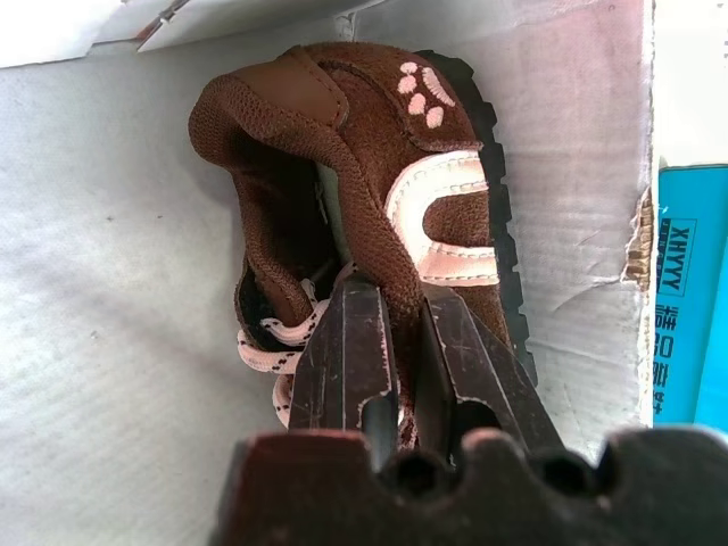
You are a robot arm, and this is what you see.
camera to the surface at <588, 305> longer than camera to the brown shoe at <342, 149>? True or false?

True

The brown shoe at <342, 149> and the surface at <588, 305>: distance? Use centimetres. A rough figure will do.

8 centimetres

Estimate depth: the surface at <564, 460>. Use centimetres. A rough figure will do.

6 centimetres

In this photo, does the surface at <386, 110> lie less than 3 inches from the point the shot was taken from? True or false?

False

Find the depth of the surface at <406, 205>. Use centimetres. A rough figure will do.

10 centimetres

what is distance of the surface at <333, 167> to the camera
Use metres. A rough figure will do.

0.10 metres

